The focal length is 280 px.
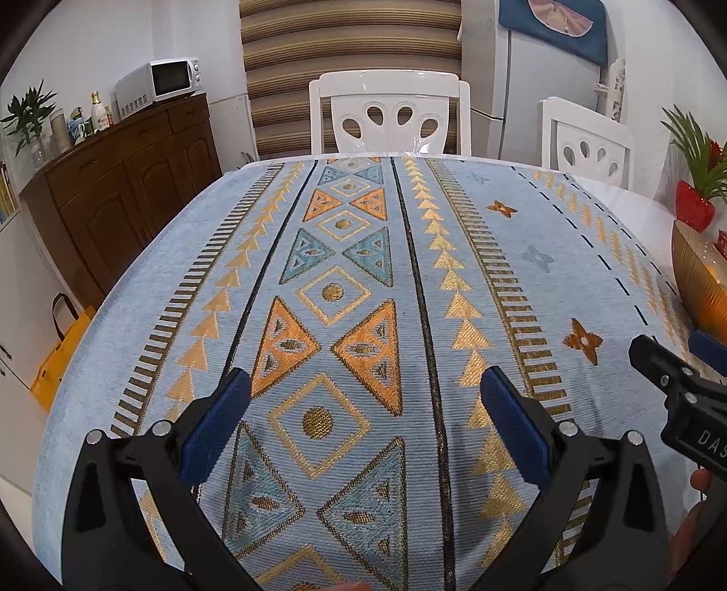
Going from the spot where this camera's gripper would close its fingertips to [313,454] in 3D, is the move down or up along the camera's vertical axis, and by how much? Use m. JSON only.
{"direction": "down", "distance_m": 0.049}

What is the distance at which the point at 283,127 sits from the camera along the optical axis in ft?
4.96

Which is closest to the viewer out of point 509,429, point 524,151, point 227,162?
point 509,429

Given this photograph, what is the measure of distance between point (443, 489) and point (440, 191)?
332mm

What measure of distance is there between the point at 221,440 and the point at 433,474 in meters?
0.10

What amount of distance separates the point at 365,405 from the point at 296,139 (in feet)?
5.93

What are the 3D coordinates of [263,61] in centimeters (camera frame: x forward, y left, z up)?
(118.5, 60.3, 139.2)

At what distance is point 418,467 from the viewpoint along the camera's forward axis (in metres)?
0.12

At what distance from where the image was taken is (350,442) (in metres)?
0.13

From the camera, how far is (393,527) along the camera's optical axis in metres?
0.10

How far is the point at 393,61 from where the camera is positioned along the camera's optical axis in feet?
3.94

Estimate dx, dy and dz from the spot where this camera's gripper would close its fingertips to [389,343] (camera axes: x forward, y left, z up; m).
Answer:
(0.046, -0.017, 0.002)

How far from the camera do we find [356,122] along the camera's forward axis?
1.872 ft

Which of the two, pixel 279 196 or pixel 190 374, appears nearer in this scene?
pixel 190 374

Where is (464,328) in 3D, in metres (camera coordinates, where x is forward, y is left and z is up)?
(0.182, -0.069, -0.025)

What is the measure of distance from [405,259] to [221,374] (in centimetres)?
17.1

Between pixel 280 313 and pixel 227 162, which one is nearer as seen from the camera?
pixel 280 313

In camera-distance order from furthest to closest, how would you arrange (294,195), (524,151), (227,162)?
(227,162) → (524,151) → (294,195)

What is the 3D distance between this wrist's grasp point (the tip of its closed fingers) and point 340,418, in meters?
0.04

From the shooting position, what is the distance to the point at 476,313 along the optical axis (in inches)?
7.54

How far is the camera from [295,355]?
172 mm

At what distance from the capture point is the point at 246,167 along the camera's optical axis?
1.582 ft

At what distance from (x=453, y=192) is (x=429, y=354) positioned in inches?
9.98

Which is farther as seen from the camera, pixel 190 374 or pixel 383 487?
pixel 190 374

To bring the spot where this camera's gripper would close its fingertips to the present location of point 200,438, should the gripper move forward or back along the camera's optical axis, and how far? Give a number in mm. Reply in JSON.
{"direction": "back", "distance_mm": 64}

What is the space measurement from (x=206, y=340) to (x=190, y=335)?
0.02 meters

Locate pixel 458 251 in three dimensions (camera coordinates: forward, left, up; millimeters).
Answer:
(245, -87, 37)
